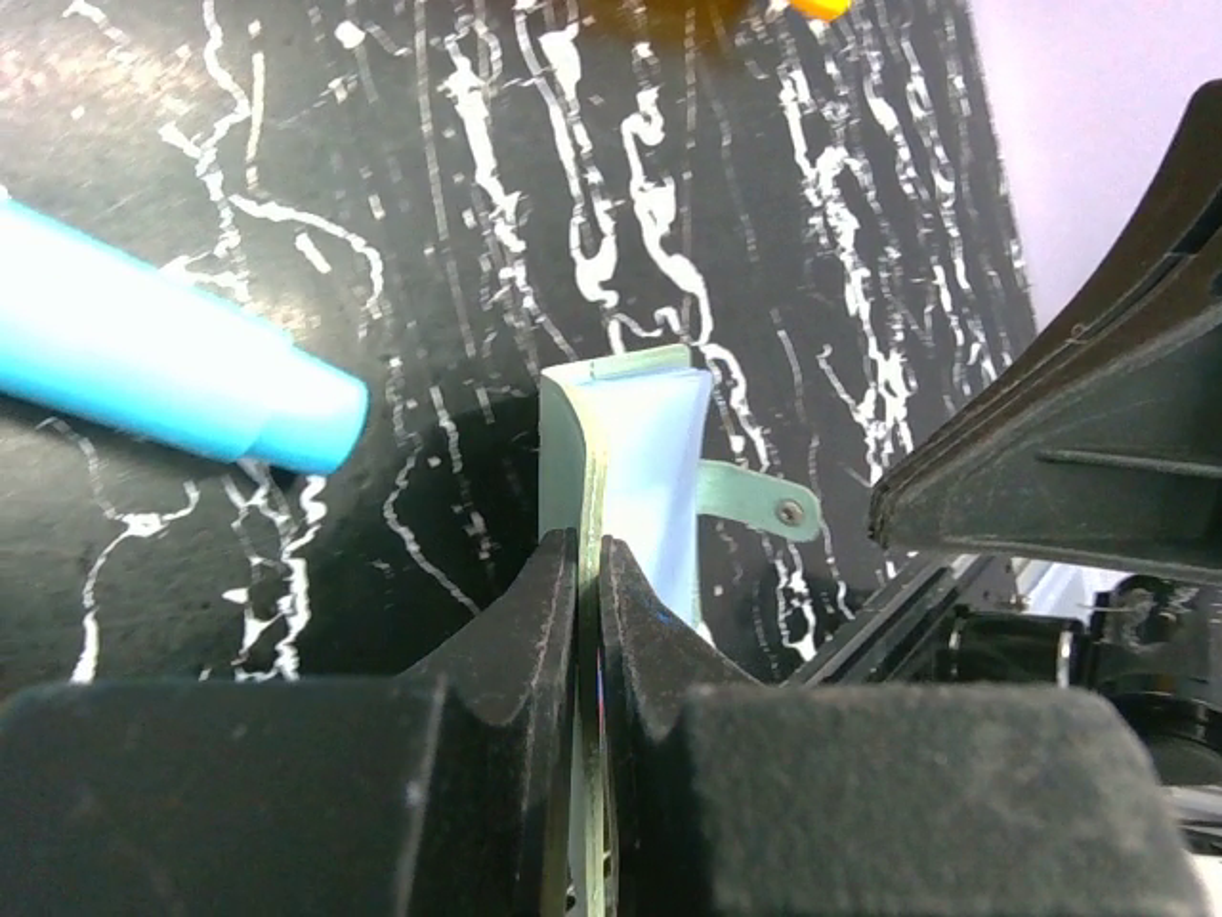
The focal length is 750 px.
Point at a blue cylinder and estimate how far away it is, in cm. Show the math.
Pixel: (117, 344)
Endpoints: (126, 431), (194, 287)
Apparent size = √((194 - 126)² + (431 - 287)²) = 159 px
Actual size ≈ 3.1 cm
Distance from the camera = focal length × actual size / apparent size = 750 × 3.1 / 159 = 14.6 cm
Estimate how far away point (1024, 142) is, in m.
0.543
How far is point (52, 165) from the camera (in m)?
0.155
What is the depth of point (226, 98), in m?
0.180
